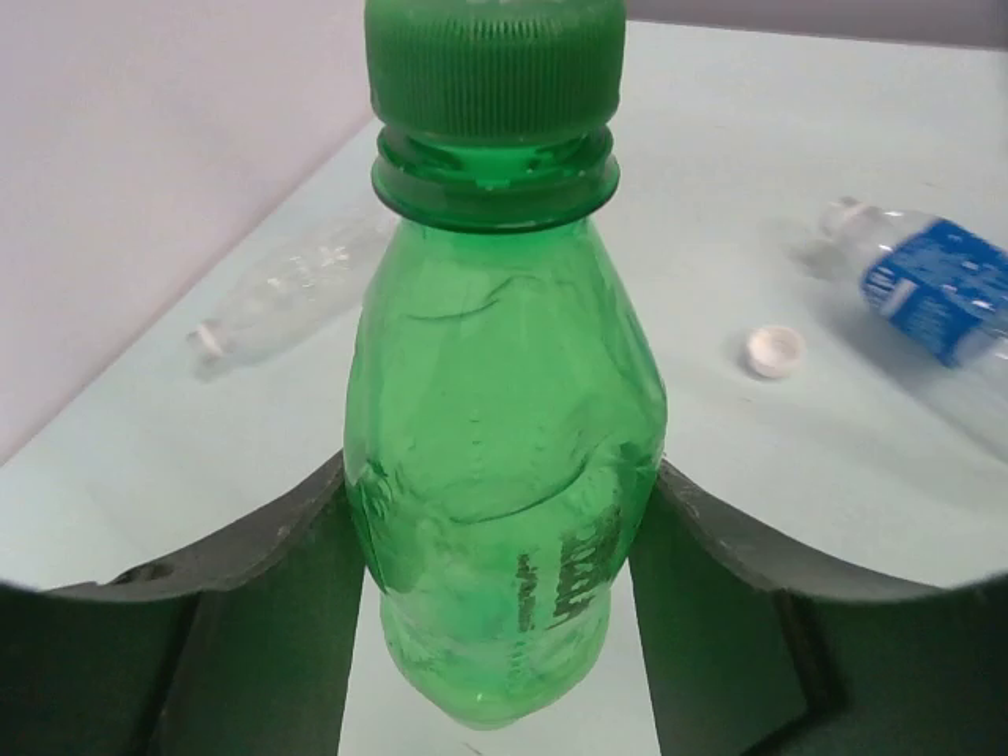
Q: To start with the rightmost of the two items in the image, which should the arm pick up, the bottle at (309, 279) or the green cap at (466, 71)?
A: the green cap
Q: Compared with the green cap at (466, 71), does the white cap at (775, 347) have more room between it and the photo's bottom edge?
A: no
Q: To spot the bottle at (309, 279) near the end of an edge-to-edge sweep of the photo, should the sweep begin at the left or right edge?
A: right
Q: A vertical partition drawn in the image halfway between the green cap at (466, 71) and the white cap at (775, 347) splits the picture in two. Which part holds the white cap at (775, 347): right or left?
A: right
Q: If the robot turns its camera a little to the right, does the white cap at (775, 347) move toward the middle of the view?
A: yes
